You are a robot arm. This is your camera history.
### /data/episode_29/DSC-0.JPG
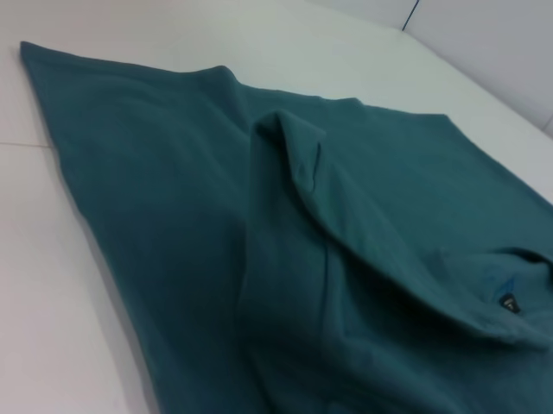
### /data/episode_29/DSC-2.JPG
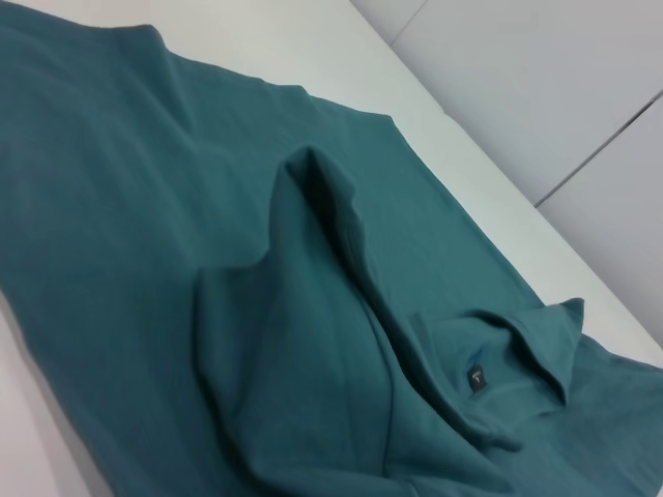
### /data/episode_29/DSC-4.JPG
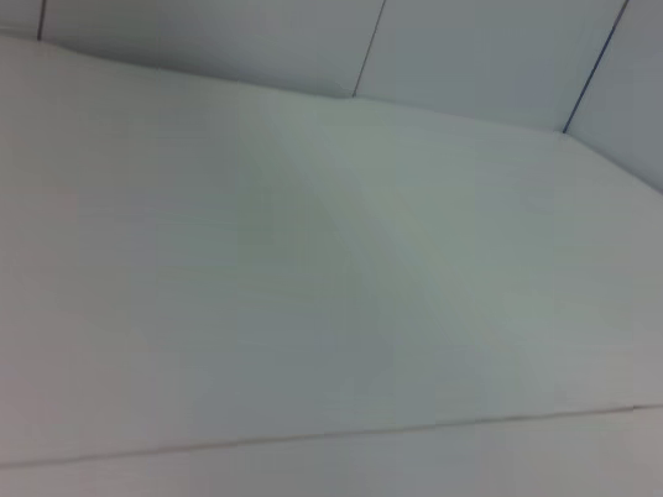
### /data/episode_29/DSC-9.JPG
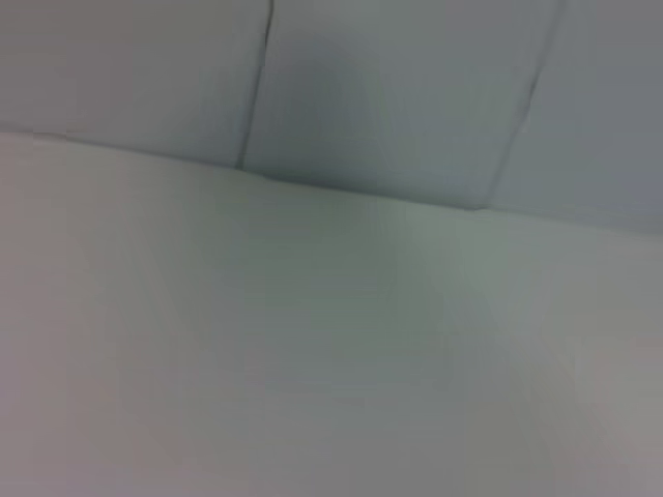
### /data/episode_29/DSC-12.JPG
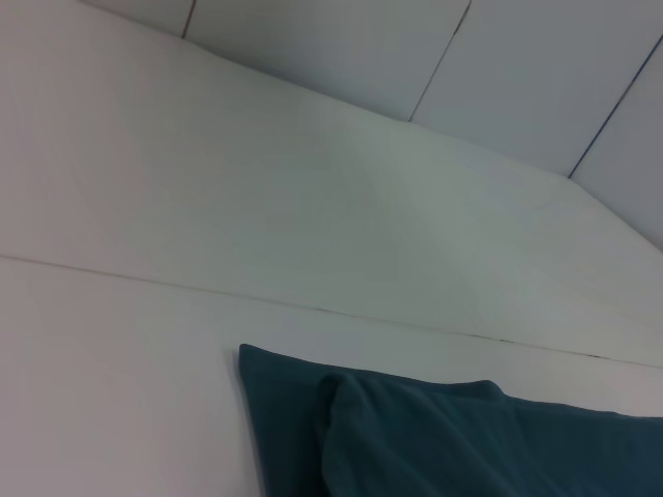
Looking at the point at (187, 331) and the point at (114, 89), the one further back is the point at (114, 89).
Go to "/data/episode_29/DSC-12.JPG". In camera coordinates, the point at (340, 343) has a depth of 418 mm.
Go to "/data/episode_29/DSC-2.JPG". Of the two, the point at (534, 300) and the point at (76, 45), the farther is the point at (534, 300).
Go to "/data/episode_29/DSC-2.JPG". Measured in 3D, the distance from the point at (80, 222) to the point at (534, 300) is 462 mm.
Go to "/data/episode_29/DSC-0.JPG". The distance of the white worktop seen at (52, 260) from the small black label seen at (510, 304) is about 300 mm.
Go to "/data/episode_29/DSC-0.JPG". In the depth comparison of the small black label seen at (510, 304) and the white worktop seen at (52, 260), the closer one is the white worktop.
